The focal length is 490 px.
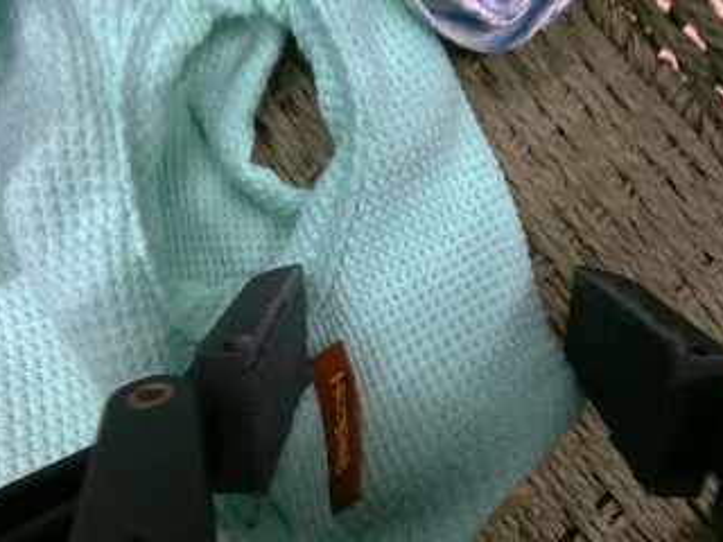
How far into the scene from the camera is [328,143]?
124 millimetres

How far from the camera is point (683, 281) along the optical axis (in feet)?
0.38

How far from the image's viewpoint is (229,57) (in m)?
0.12

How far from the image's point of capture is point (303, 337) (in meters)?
0.09

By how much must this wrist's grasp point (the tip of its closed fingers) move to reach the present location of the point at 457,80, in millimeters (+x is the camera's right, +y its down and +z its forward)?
(7, -56, 9)

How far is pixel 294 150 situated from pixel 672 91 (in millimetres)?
95

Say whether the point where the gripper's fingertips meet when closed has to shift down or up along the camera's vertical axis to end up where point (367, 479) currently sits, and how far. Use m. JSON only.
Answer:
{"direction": "down", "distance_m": 0.032}

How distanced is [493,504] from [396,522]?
0.076 feet

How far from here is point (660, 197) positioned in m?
0.12

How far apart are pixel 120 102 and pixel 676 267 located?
0.446 feet

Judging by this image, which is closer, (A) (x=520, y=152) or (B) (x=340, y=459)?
(B) (x=340, y=459)

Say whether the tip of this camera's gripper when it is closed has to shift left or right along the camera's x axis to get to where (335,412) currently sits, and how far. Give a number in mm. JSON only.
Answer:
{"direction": "left", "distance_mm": 22}

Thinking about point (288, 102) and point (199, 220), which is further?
point (288, 102)

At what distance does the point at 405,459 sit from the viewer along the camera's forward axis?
94 millimetres

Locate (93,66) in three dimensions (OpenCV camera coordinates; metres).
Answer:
(-0.059, -0.046, 0.113)

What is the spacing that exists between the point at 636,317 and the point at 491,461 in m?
0.05

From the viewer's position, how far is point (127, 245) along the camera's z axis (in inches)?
3.66

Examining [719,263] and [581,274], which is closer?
[581,274]

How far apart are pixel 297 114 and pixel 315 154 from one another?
0.040ft

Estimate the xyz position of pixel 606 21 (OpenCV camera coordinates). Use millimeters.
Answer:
(62, -63, 119)

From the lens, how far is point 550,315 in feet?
0.34

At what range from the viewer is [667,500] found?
4.39 inches

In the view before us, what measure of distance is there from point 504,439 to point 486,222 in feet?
0.16

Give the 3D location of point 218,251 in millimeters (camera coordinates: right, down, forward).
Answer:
(-30, -4, 104)

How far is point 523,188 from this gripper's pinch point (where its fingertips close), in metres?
0.04
